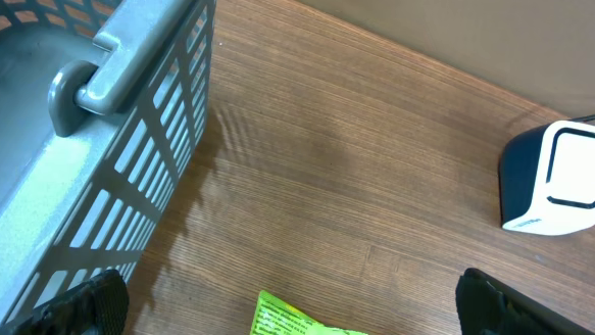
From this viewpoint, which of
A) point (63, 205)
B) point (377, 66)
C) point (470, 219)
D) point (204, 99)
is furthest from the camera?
point (377, 66)

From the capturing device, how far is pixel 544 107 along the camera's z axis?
0.482 meters

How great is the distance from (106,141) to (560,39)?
48.1cm

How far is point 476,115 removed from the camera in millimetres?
457

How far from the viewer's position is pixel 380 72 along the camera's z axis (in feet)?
1.480

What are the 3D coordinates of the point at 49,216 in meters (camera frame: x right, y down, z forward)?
(-0.087, 0.017, 0.114)

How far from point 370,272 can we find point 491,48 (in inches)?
12.87

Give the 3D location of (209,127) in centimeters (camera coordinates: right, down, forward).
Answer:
(-10.3, -4.7, 38.7)

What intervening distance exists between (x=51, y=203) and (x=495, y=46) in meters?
0.493

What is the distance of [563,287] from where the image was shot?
40.4 cm

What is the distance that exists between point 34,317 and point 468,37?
1.630ft

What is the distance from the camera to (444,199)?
1.349 ft

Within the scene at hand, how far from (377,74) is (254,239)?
0.271m

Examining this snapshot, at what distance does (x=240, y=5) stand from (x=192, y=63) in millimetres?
289

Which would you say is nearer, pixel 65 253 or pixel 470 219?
pixel 65 253

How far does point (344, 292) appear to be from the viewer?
35.8 cm

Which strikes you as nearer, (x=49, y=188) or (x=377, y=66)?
(x=49, y=188)

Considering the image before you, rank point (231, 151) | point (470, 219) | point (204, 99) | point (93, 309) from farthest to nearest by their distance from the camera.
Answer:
point (470, 219)
point (231, 151)
point (204, 99)
point (93, 309)

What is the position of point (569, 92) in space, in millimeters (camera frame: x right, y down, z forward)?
(372, -103, 452)

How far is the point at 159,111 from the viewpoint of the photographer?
173 millimetres

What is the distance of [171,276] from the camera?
13.11 inches

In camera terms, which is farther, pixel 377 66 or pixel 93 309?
pixel 377 66

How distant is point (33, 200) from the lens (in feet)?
0.374
